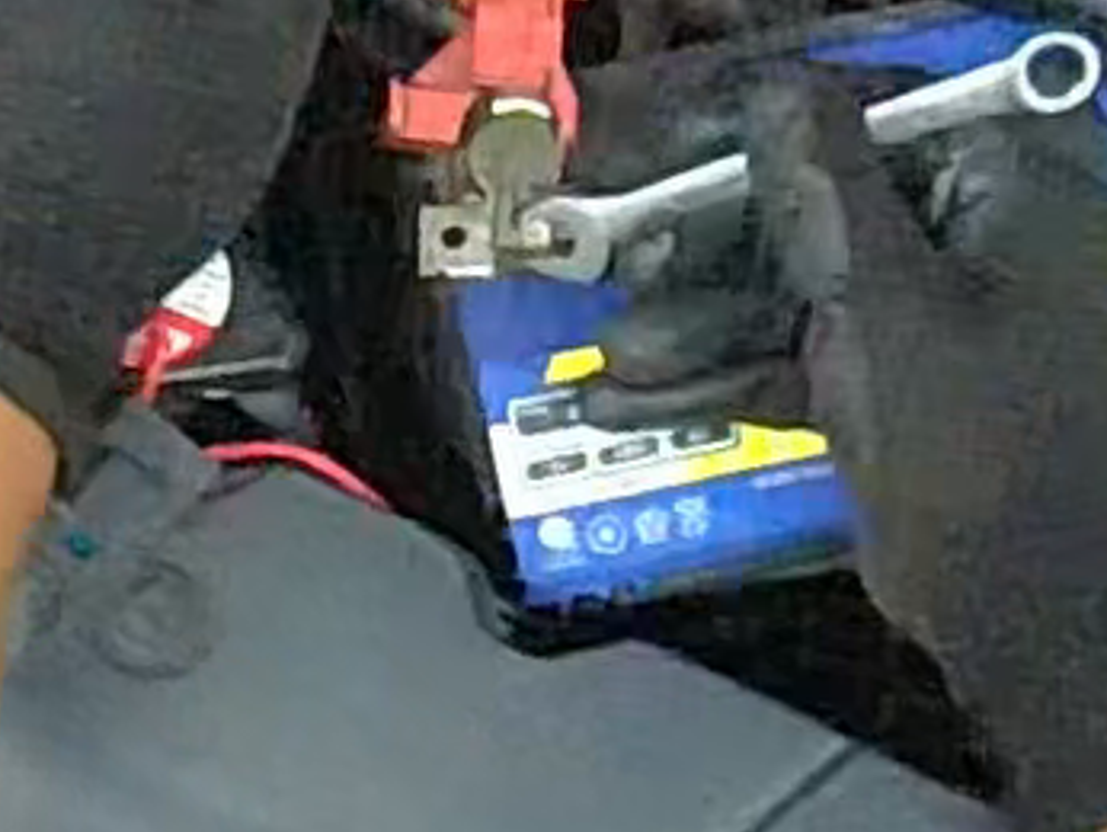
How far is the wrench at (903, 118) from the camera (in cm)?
42.9
